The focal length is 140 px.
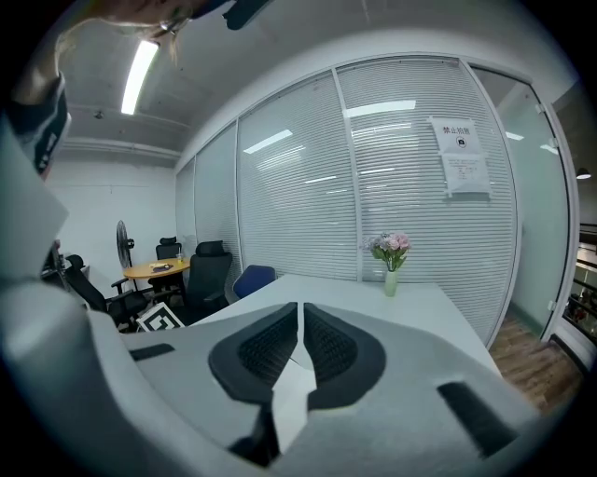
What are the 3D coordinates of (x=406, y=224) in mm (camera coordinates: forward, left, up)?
(693, -598, 57)

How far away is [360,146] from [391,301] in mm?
890

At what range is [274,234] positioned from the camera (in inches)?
44.36

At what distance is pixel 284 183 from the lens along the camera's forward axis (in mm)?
1042

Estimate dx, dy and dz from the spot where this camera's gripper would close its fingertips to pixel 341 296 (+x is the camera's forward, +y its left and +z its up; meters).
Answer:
(0.565, -0.215, -0.264)

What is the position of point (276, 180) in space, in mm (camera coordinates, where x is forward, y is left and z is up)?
(1074, 196, 438)

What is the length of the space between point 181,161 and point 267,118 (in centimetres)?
230.5

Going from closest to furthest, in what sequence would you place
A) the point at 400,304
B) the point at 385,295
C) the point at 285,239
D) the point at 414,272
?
the point at 400,304 < the point at 385,295 < the point at 414,272 < the point at 285,239

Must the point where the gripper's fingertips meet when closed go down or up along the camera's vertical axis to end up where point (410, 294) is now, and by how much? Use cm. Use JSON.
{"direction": "down", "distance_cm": 24.3}

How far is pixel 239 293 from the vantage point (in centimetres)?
105.1

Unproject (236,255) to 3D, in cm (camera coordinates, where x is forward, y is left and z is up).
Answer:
(139.0, 67.8, -21.9)

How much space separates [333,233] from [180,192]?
2900 mm

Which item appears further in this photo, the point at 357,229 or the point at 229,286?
the point at 229,286

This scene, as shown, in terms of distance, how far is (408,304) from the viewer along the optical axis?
0.49 m

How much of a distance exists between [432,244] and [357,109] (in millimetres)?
982

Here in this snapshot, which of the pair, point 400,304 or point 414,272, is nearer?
point 400,304

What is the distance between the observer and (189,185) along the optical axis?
1.89 m

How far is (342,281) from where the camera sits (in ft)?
2.81

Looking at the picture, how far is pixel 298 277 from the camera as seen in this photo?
3.302 feet

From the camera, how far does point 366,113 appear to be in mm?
708

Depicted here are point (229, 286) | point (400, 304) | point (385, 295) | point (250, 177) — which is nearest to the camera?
point (400, 304)

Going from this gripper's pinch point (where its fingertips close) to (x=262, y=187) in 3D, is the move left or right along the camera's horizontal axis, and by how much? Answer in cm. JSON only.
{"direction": "left", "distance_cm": 32.3}

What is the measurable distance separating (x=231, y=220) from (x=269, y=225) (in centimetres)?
51.6

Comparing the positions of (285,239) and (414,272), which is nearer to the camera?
(414,272)

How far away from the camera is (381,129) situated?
2.253 feet

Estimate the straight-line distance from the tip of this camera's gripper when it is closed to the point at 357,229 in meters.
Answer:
0.80

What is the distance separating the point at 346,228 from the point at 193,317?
152.8 centimetres
